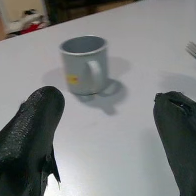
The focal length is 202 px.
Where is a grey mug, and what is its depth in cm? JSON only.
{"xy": [81, 64], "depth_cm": 30.4}
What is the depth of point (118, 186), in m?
0.20
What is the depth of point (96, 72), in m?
0.29
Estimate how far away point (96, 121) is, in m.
0.29
